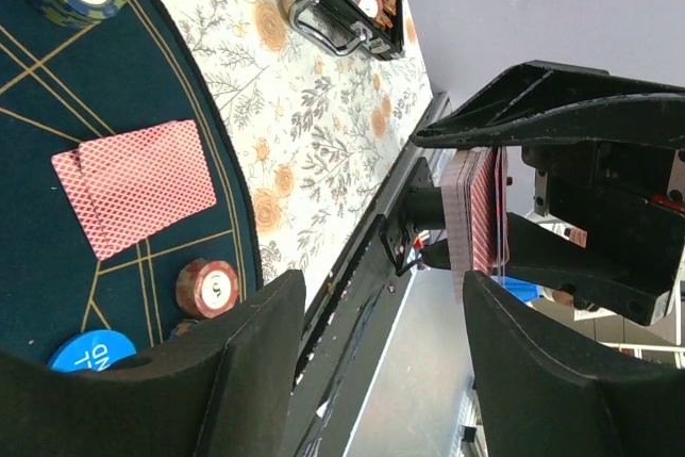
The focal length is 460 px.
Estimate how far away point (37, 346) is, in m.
0.229
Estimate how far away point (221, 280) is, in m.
0.322
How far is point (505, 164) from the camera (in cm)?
23.4
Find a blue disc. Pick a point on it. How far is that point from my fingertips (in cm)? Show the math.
Where the fingertips would meet: at (385, 273), depth: about 14.9 cm
Blue disc: at (97, 348), depth: about 25.1 cm
Ahead = object depth - fingertip depth = 25.1 - 14.9 = 10.2 cm
Right of the fingertips: about -16.1 cm
Down from the fingertips: about 5.5 cm
Distance = sqrt(ahead^2 + right^2 + down^2) = sqrt(10.2^2 + (-16.1)^2 + 5.5^2) = 19.8 cm
